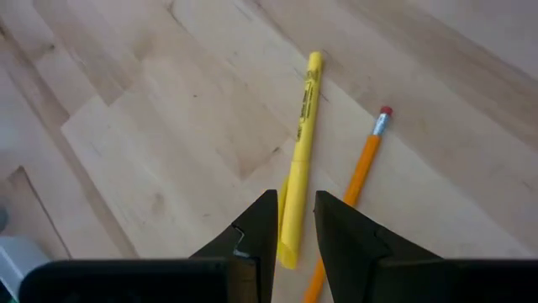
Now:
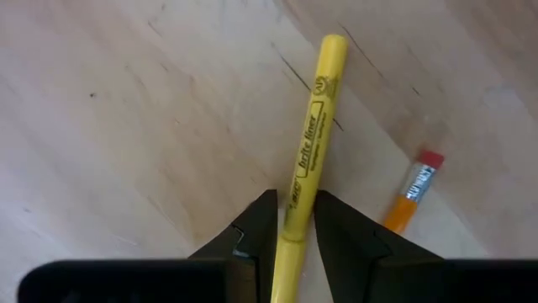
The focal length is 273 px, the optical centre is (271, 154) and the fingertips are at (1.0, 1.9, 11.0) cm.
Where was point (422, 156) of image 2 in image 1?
[379, 112]
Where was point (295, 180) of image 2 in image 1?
[299, 126]
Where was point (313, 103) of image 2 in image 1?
[306, 84]
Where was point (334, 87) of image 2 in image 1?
[316, 74]
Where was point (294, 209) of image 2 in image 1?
[298, 142]
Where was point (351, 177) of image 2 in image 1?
[338, 129]
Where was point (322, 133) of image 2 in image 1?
[311, 98]
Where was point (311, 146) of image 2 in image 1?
[305, 105]
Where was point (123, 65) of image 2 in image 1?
[211, 79]
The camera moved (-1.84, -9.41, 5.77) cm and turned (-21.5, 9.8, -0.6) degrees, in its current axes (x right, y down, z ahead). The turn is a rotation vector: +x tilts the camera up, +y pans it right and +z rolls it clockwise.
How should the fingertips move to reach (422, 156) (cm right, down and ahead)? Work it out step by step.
Match in image 1: (379, 112)
Lens distortion: small
Without the rotation = (379, 112) rotated by (21.5, -9.8, 0.6) degrees = (339, 2)
Shift in y = 2 - 156 = -154 px
Pixels from centre = 2 - 154 = -152 px
Depth = (focal length * move down - pixels from centre * move ahead) / shift = (273 * (-9.41) - (-152) * 5.77) / (-154) = (-2568.93 - (-877.04)) / (-154) = -1691.89 / (-154) = 11.0 cm
Right of the camera = (x - centre x) * depth / focal length = (422 - 271) * 11.0 / 273 = 6.1 cm
Down from the camera = (y - centre y) * depth / focal length = (156 - 154) * 11.0 / 273 = 0.1 cm
Offset = (right, down, depth) - fingertips = (6.1, 0.1, 11.0) - (1.0, 1.9, 11.0) = (5.1, -1.8, 0.0) cm
Between the fingers? no
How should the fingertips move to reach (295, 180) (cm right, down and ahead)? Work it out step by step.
Match in image 1: (299, 126)
Lens distortion: small
Without the rotation = (299, 126) rotated by (21.5, -9.8, 0.6) degrees = (253, 13)
Shift in y = 13 - 180 = -167 px
Pixels from centre = 13 - 154 = -141 px
Depth = (focal length * move down - pixels from centre * move ahead) / shift = (273 * (-9.41) - (-141) * 5.77) / (-167) = (-2568.93 - (-813.57)) / (-167) = -1755.36 / (-167) = 10.5 cm
Right of the camera = (x - centre x) * depth / focal length = (295 - 271) * 10.5 / 273 = 0.9 cm
Down from the camera = (y - centre y) * depth / focal length = (180 - 154) * 10.5 / 273 = 1.0 cm
Offset = (right, down, depth) - fingertips = (0.9, 1.0, 10.5) - (1.0, 1.9, 11.0) = (-0.1, -0.9, -0.5) cm
Between the fingers? maybe
